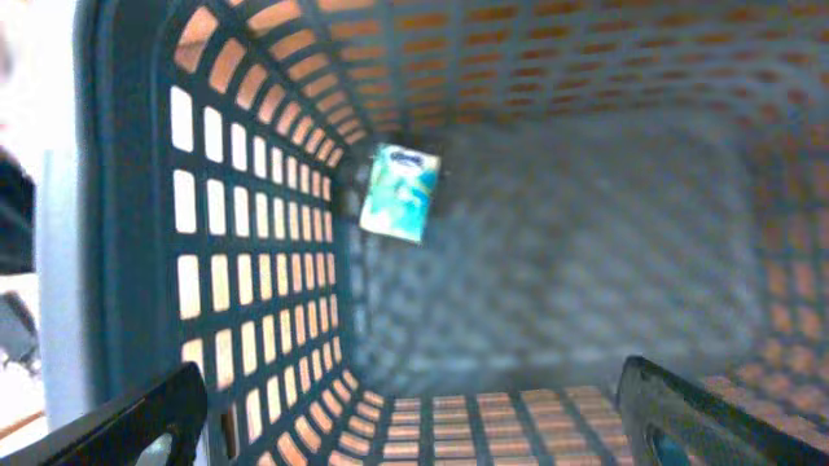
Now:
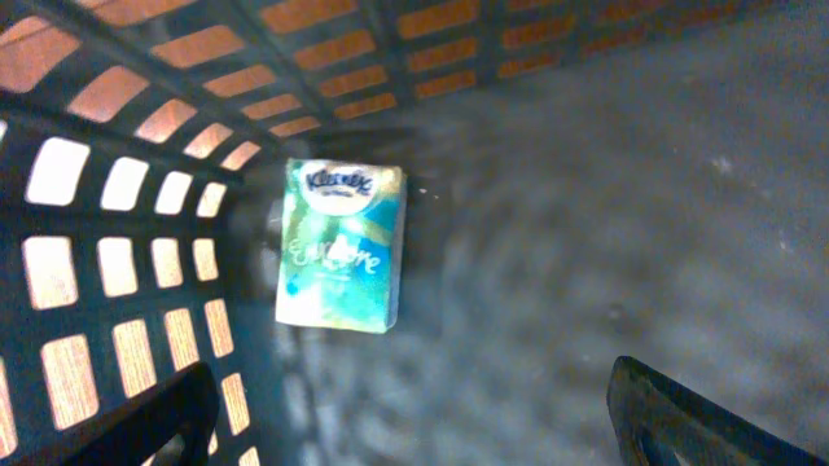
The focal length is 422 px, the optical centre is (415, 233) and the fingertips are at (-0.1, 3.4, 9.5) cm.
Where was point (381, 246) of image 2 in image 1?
[425, 196]
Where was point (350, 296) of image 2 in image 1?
[405, 219]
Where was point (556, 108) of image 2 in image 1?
[524, 140]
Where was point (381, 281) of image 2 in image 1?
[422, 214]
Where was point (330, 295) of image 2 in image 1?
[395, 217]
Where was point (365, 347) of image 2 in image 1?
[401, 254]
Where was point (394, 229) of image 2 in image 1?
[432, 188]
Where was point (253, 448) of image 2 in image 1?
[334, 294]
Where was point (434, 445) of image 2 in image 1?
[431, 313]
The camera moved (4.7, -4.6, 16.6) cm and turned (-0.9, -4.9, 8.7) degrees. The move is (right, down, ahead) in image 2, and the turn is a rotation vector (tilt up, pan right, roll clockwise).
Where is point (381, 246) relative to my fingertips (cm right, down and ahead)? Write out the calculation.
In image 1: (425, 196)
Lens distortion: small
With the camera's turn undone = (425, 196) rotated by (0.9, 4.9, -8.7) degrees = (455, 185)
Disparity in x = 455 - 381 = 74 px
Pixels from centre = 455 - 415 = 40 px
Depth = (focal length * move right - pixels from centre * move ahead) / disparity = (422 * 4.7 - 40 * 16.6) / 74 = (1983.4 - 664) / 74 = 1319.4 / 74 = 17.8 cm
Right of the camera = (x - centre x) * depth / focal length = (381 - 415) * 17.8 / 422 = -1.4 cm
Down from the camera = (y - centre y) * depth / focal length = (246 - 233) * 17.8 / 422 = 0.5 cm
Offset = (right, down, depth) - fingertips = (-1.4, 0.5, 17.8) - (-0.1, 3.4, 9.5) = (-1.3, -2.9, 8.3) cm
Would closing now pinch that exact spot? no
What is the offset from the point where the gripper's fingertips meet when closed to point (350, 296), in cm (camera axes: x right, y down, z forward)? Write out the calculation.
In image 1: (405, 219)
Lens distortion: small
With the camera's turn undone = (405, 219) rotated by (0.9, 4.9, -8.7) degrees = (438, 211)
Disparity in x = 438 - 350 = 88 px
Pixels from centre = 438 - 415 = 23 px
Depth = (focal length * move right - pixels from centre * move ahead) / disparity = (422 * 4.7 - 23 * 16.6) / 88 = (1983.4 - 381.8) / 88 = 1601.6 / 88 = 18.2 cm
Right of the camera = (x - centre x) * depth / focal length = (350 - 415) * 18.2 / 422 = -2.8 cm
Down from the camera = (y - centre y) * depth / focal length = (296 - 233) * 18.2 / 422 = 2.7 cm
Offset = (right, down, depth) - fingertips = (-2.8, 2.7, 18.2) - (-0.1, 3.4, 9.5) = (-2.7, -0.7, 8.7) cm
Would closing now pinch that exact spot? no
